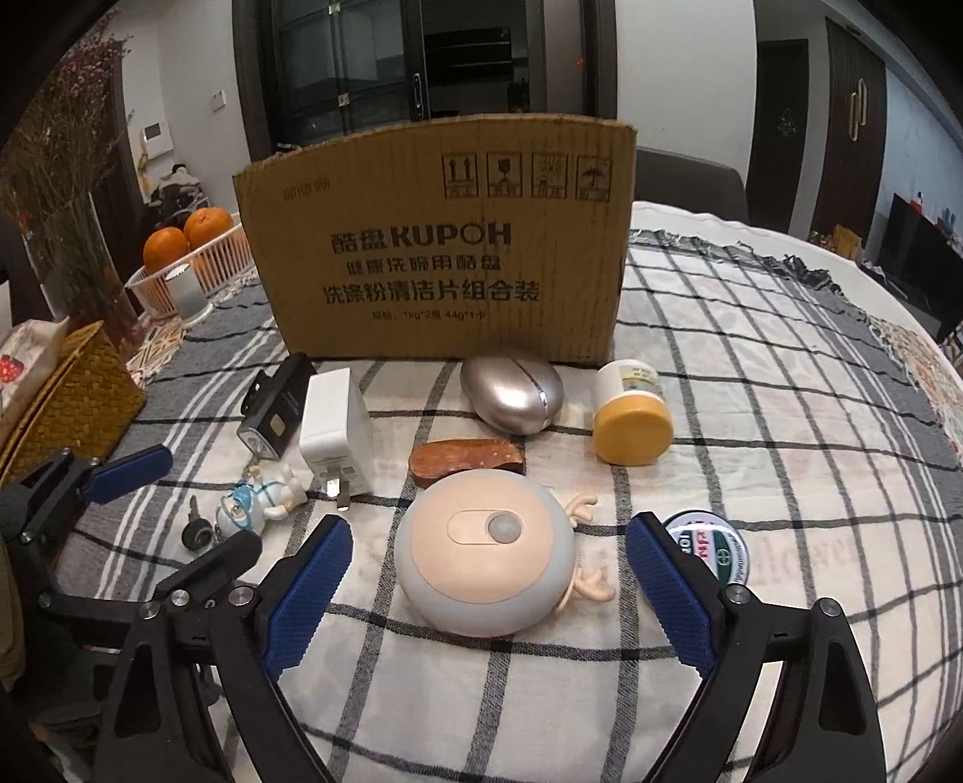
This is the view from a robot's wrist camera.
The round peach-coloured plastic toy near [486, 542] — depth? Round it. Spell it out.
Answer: Twelve centimetres
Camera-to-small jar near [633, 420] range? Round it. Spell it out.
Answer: Sixteen centimetres
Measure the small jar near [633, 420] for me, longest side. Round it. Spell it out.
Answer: Five centimetres
